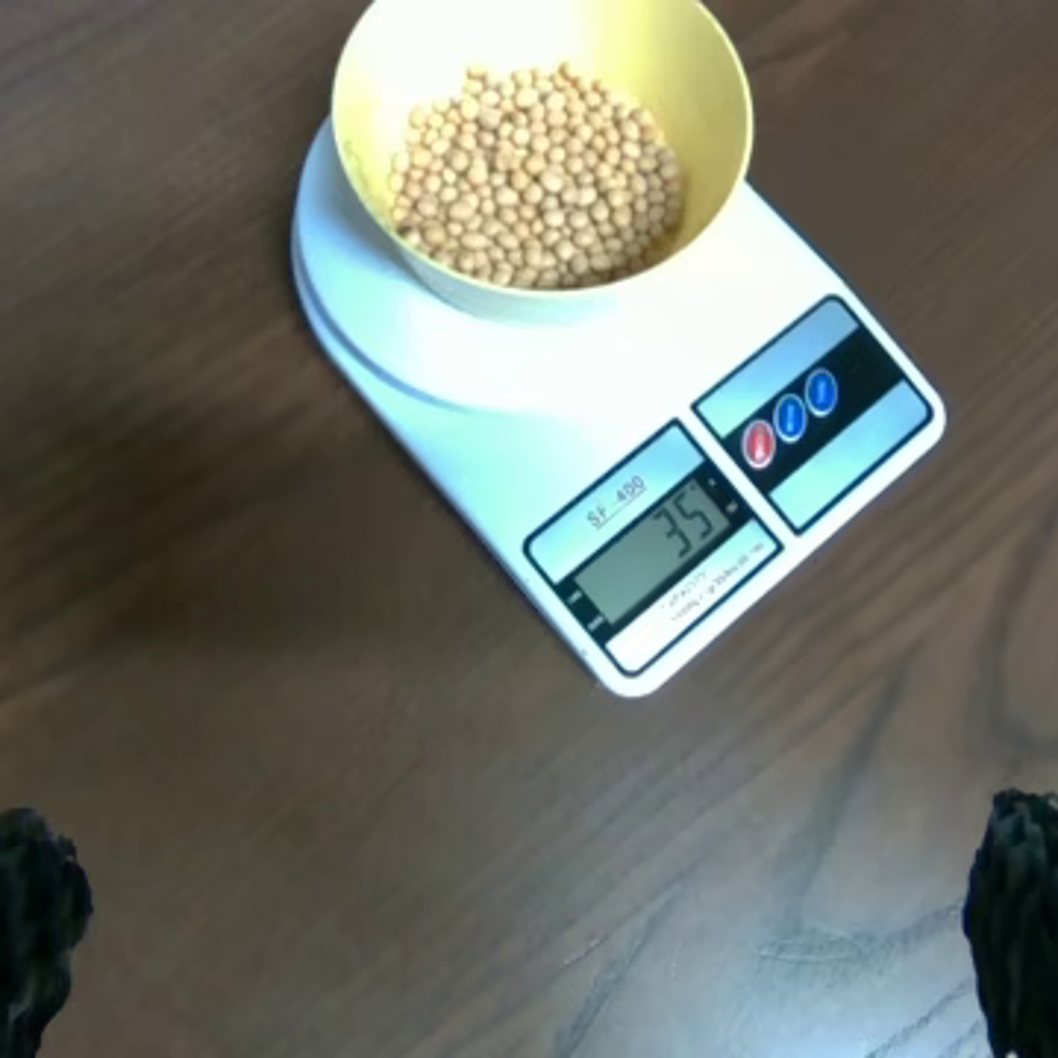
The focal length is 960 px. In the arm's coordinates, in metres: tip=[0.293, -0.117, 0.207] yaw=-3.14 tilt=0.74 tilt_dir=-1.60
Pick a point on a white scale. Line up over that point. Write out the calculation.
White scale: at (656, 442)
Spot straight below the gripper: (507, 828)
Offset right in the picture: about 0.045 m
Offset up in the picture: about 0.120 m
Picture right, in the arm's axes = (cos(yaw), sin(yaw)) = (cos(-3.14), sin(-3.14)) = (-1.000, -0.002)
Picture up, in the arm's axes = (-sin(yaw), cos(yaw)) = (0.002, -1.000)
Move = offset right * picture right + offset up * picture up = 0.045 * (-1.000, -0.002) + 0.120 * (0.002, -1.000) = (-0.045, -0.120) m
New position = tip + move = (0.293, -0.117) + (-0.045, -0.120) = (0.248, -0.237) m
Distance to move = sqrt((-0.045)^2 + (-0.120)^2) = 0.128 m
Lined up already (within 0.02 m)? 0.128 >= 0.02, so no
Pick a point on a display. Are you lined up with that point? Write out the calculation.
Display: at (671, 539)
Spot straight below the gripper: (507, 828)
Offset right in the picture: about 0.050 m
Offset up in the picture: about 0.089 m
Picture right, in the arm's axes = (cos(yaw), sin(yaw)) = (cos(-3.14), sin(-3.14)) = (-1.000, -0.002)
Picture up, in the arm's axes = (-sin(yaw), cos(yaw)) = (0.002, -1.000)
Move = offset right * picture right + offset up * picture up = 0.050 * (-1.000, -0.002) + 0.089 * (0.002, -1.000) = (-0.050, -0.089) m
New position = tip + move = (0.293, -0.117) + (-0.050, -0.089) = (0.243, -0.206) m
Distance to move = sqrt((-0.050)^2 + (-0.089)^2) = 0.102 m
Lined up (within 0.02 m)? 0.102 >= 0.02, so no
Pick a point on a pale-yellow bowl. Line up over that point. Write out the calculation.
Pale-yellow bowl: at (650, 45)
Spot straight below the gripper: (507, 828)
Offset right in the picture: about 0.040 m
Offset up in the picture: about 0.235 m
Picture right, in the arm's axes = (cos(yaw), sin(yaw)) = (cos(-3.14), sin(-3.14)) = (-1.000, -0.002)
Picture up, in the arm's axes = (-sin(yaw), cos(yaw)) = (0.002, -1.000)
Move = offset right * picture right + offset up * picture up = 0.040 * (-1.000, -0.002) + 0.235 * (0.002, -1.000) = (-0.040, -0.235) m
New position = tip + move = (0.293, -0.117) + (-0.040, -0.235) = (0.253, -0.352) m
Distance to move = sqrt((-0.040)^2 + (-0.235)^2) = 0.238 m
Lined up already (within 0.02 m)? 0.238 >= 0.02, so no
